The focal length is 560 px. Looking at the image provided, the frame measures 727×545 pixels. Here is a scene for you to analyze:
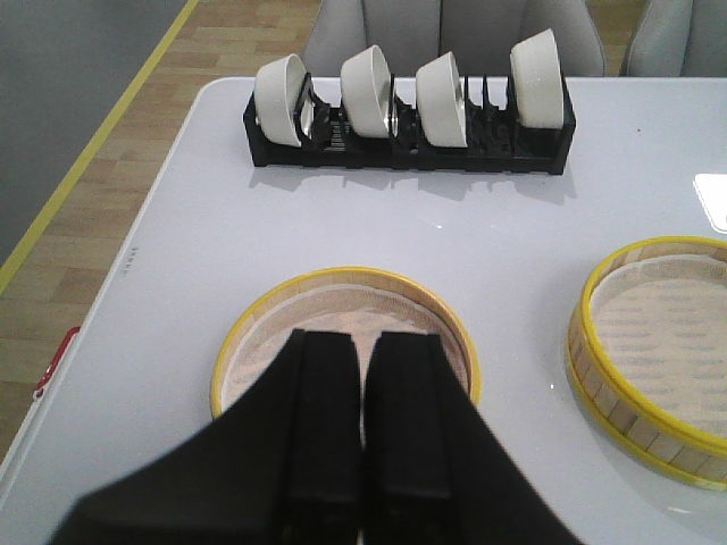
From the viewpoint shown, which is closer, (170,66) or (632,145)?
(632,145)

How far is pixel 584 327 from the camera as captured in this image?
479 millimetres

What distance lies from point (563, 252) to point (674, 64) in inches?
20.15

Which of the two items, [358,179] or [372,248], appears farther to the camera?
[358,179]

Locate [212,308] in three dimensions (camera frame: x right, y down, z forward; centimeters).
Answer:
(-16.1, 6.5, 59.3)

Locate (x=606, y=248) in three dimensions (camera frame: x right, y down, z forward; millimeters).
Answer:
(269, 1, 624)

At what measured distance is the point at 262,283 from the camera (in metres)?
0.614

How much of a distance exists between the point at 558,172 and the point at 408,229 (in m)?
0.213

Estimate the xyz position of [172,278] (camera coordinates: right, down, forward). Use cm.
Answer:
(-21.4, 3.5, 62.2)

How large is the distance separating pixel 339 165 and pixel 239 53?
205.3 centimetres

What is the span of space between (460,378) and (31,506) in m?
0.373

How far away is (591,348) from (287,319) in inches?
10.76

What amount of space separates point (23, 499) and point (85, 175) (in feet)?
5.813

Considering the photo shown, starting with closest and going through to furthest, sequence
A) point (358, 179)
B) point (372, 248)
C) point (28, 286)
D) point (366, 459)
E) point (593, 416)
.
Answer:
point (366, 459) < point (593, 416) < point (372, 248) < point (358, 179) < point (28, 286)

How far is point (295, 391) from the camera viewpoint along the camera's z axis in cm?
9.1

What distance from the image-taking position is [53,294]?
165.0cm

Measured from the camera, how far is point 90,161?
6.781 ft

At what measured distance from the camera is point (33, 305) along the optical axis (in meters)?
1.625

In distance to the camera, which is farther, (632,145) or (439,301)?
(632,145)

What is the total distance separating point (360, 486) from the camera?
0.245ft

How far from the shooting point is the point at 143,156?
2.079m

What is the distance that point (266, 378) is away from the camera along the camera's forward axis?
94mm

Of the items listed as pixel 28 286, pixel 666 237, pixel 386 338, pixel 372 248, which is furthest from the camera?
pixel 28 286
